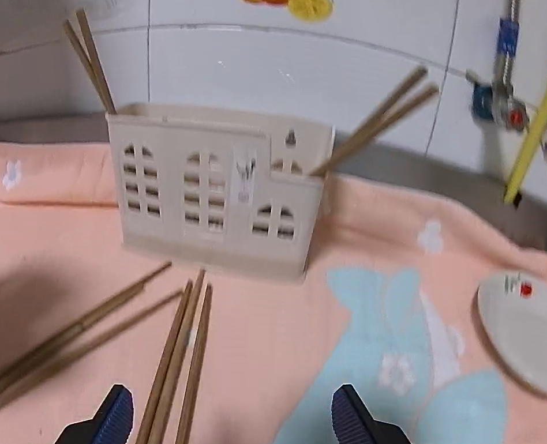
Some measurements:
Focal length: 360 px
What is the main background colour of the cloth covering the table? The cloth is mainly a peachy pink.
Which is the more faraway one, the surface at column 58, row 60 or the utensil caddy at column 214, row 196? The surface at column 58, row 60.
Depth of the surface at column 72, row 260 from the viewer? I'd estimate 320 mm.
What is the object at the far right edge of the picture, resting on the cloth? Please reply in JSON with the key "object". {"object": "white plate"}
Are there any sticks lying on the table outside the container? Yes, there are.
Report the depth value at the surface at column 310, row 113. It's roughly 388 mm from the lens.
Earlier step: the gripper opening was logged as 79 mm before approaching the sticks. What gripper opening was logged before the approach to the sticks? The logged gripper opening was 79 mm.
